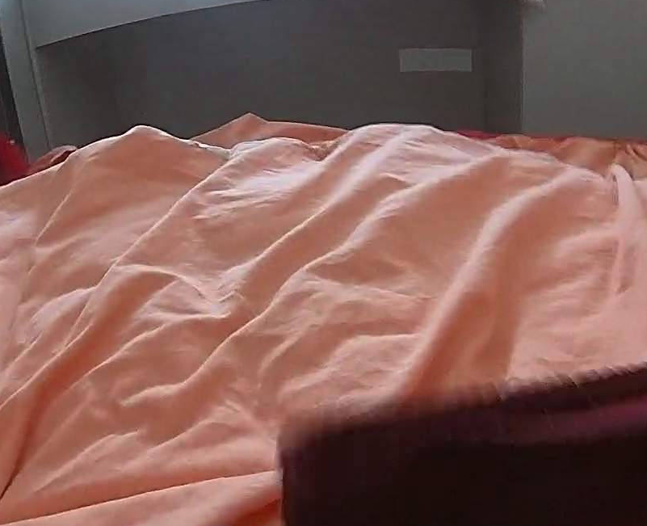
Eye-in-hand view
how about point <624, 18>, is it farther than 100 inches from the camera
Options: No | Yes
No
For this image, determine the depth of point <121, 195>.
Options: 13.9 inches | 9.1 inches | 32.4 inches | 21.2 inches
21.2 inches
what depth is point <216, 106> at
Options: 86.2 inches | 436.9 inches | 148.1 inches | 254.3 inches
86.2 inches
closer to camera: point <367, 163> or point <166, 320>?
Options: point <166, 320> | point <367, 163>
point <166, 320>
